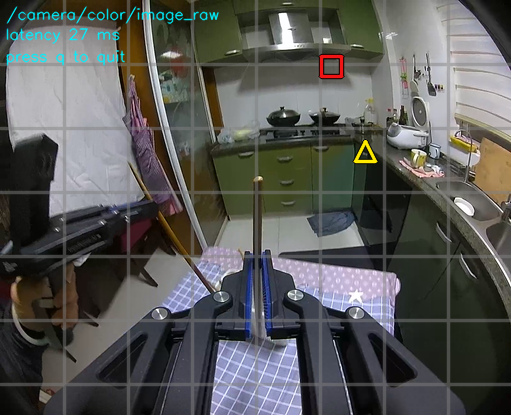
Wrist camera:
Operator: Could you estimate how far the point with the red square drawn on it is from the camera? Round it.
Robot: 1.5 m.
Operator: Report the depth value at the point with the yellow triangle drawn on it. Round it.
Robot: 1.3 m.
